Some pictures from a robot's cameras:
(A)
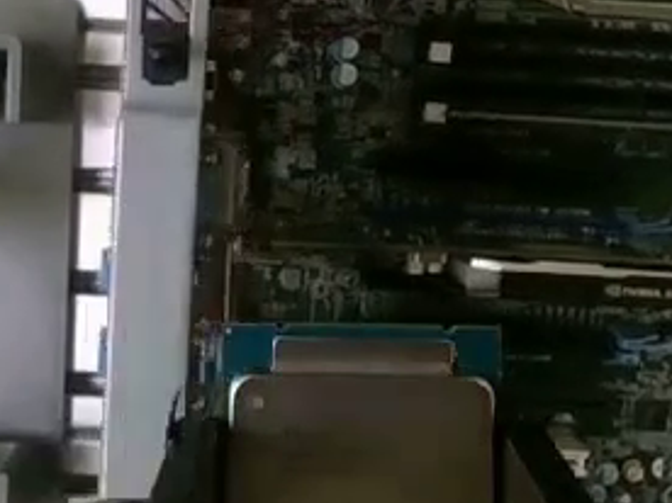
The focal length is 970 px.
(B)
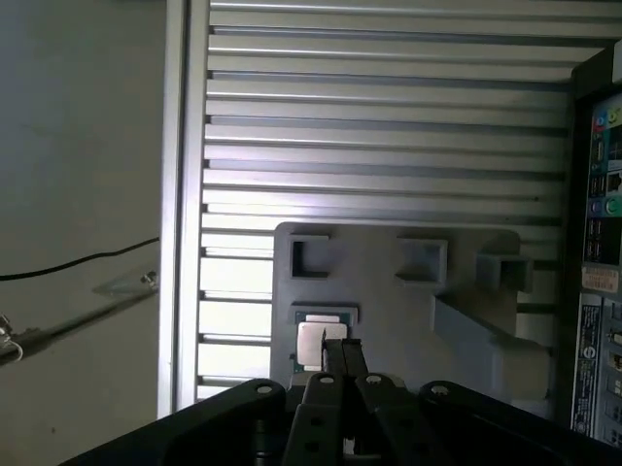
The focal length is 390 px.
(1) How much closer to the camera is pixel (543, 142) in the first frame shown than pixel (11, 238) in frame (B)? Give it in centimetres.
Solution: 86.7cm
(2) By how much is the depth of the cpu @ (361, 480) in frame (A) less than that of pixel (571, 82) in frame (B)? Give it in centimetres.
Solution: 16.8cm
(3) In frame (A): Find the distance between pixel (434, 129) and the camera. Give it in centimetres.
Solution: 34.2cm
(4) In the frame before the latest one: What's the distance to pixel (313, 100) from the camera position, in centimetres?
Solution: 34.0cm
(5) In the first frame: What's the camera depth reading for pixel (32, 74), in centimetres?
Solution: 35.1cm
